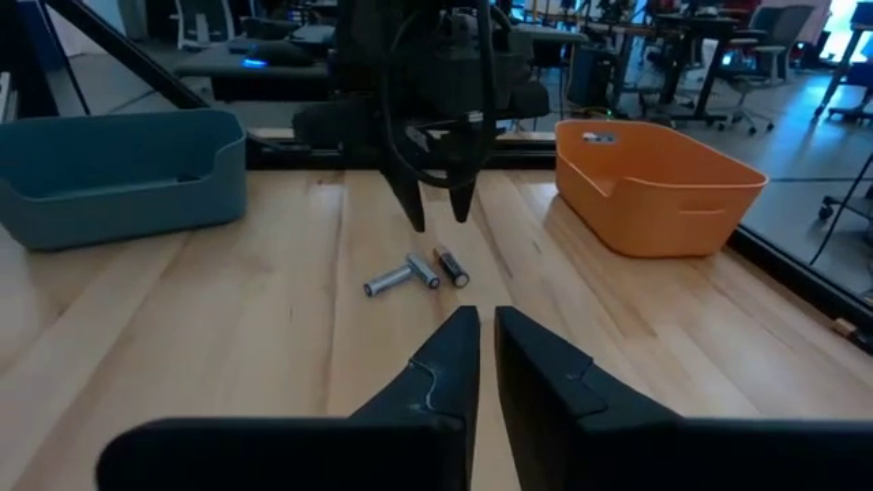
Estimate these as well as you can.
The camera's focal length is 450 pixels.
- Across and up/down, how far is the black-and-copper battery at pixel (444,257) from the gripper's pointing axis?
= 0.8 cm left and 8.2 cm down
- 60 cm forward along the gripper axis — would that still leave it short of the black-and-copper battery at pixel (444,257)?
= no
